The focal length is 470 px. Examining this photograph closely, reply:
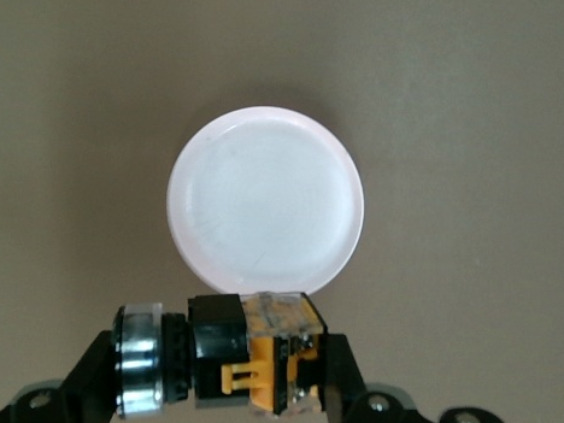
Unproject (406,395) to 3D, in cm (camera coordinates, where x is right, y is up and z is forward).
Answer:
(12.0, -17.8, 46.7)

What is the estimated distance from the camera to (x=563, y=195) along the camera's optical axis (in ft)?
1.37

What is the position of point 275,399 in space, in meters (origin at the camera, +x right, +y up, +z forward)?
(-0.002, -0.057, 0.145)

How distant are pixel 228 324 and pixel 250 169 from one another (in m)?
0.31

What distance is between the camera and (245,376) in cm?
14.5

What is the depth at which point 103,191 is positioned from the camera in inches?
18.75

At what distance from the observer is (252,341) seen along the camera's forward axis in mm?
145

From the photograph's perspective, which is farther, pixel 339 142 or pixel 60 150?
pixel 60 150

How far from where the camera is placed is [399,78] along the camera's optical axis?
0.42 metres

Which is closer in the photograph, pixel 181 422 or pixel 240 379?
pixel 240 379

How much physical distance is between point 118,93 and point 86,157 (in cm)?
7.6

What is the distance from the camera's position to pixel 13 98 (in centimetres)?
47.3

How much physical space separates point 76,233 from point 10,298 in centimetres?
11.7

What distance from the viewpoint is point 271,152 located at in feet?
1.45

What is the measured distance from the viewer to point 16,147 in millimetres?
482

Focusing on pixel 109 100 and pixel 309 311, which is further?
pixel 109 100

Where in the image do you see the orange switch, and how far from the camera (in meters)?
(224, 357), 0.143 meters

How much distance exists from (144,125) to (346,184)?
209 mm
